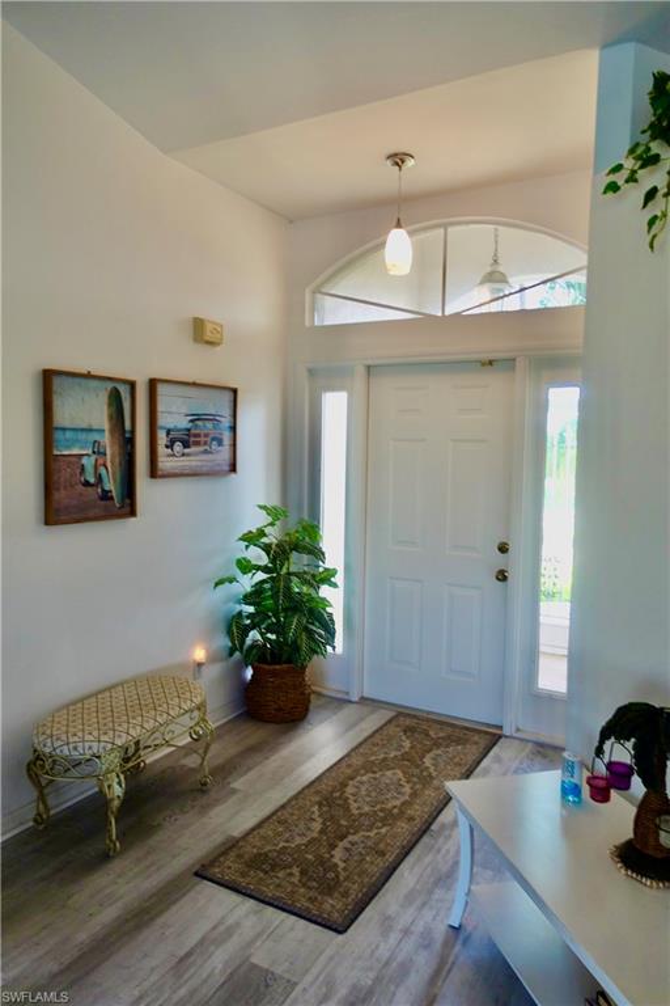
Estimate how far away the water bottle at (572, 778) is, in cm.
211.1
